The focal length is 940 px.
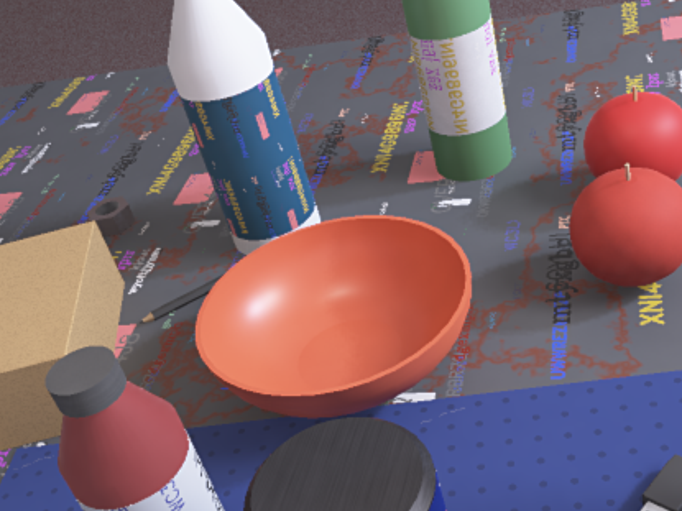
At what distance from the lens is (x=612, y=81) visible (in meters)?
0.786

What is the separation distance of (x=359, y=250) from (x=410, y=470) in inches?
11.14

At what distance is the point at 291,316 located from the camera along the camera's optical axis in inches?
23.82

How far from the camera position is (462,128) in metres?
0.685

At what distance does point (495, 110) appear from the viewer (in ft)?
2.252

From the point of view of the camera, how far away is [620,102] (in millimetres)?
620

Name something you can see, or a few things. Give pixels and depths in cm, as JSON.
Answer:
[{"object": "plug", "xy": [671, 493], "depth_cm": 42.6}, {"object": "bowl", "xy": [336, 316], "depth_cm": 60.4}, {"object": "bottle", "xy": [142, 487], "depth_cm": 39.9}]

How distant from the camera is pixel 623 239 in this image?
0.527m

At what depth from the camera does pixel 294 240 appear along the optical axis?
2.008 ft

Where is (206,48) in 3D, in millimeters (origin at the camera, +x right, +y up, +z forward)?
(-86, 132, 607)

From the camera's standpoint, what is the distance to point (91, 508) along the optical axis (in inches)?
16.02

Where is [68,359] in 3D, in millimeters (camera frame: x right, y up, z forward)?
(-115, -44, 402)
